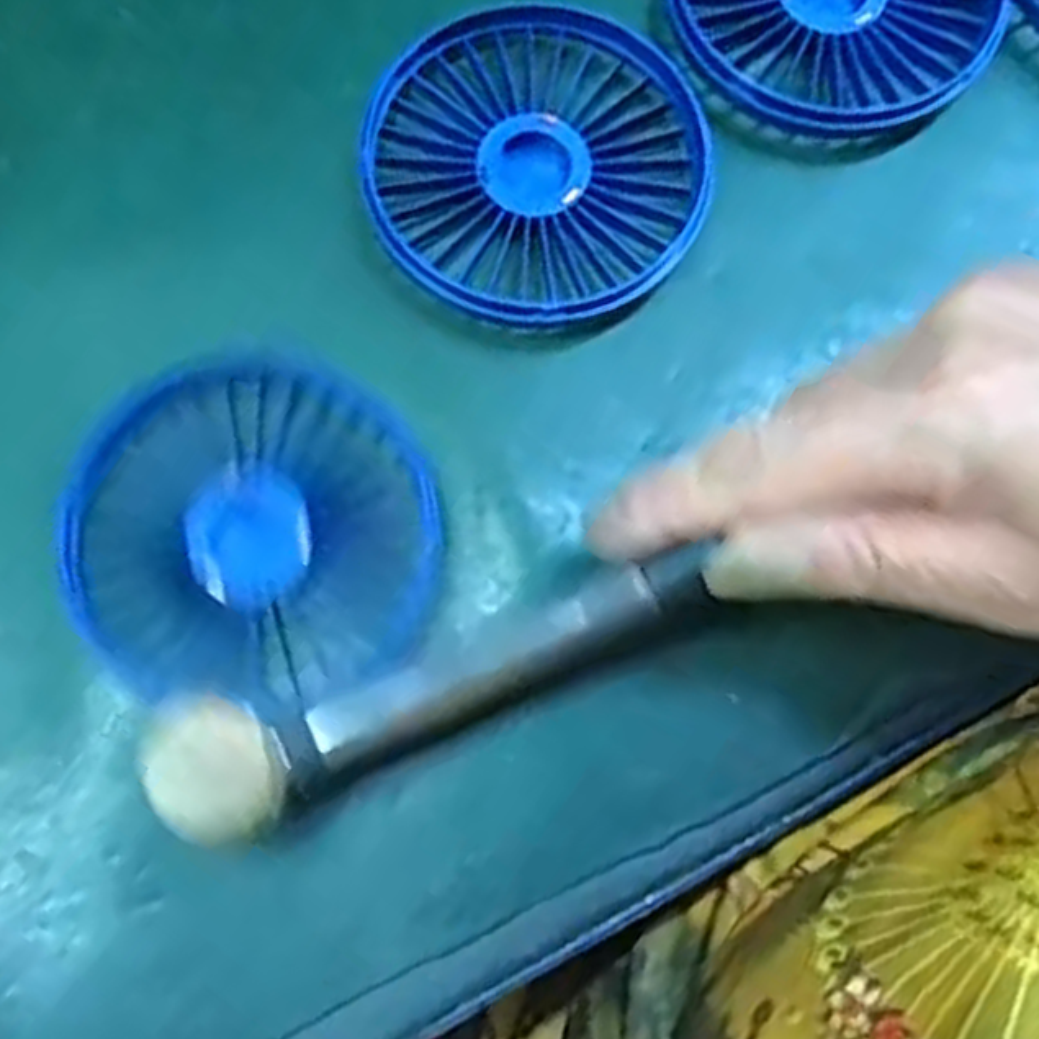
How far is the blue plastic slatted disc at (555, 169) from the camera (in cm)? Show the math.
Endpoints: (358, 166), (711, 166)
Real span ~ 9.2 cm
Span in pixels = 711 - 358 = 353 px
Focal length ~ 1220 px
Distance from the camera = focal length * real span / span in pixels = 1220 * 9.2 / 353 = 31.8 cm
